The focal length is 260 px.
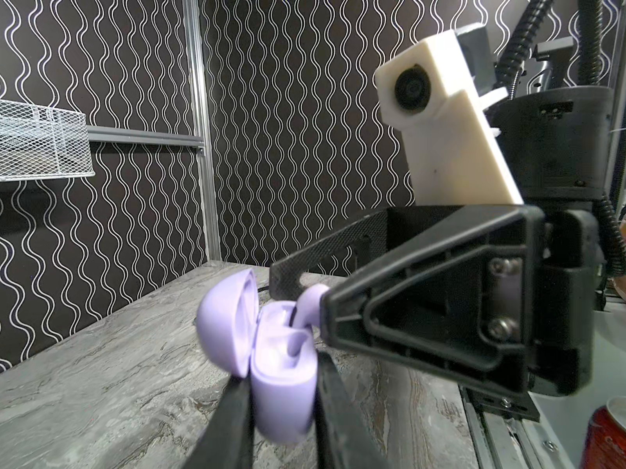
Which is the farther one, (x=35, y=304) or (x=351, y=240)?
(x=35, y=304)

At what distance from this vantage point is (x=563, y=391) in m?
0.110

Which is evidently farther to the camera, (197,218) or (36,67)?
(197,218)

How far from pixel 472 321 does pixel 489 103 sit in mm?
88

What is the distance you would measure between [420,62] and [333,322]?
0.367 feet

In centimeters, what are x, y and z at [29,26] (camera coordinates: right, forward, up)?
(-54.8, 44.1, 37.8)

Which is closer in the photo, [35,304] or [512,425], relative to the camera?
[512,425]

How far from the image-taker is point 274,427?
6.8 cm

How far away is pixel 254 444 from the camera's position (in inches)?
2.43

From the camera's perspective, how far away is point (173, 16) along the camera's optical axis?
2.450 feet

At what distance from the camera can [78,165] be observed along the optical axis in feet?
1.401

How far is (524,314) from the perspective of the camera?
0.105m

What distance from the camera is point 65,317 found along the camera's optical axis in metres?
0.538

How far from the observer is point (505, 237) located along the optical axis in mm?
104

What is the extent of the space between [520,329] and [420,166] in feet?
0.267

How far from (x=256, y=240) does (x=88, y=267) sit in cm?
47.8

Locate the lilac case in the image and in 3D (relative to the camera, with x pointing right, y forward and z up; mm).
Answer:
(279,390), at (-9, 73, -39)

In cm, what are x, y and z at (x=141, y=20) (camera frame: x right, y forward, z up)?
(-47.1, 65.3, 55.0)
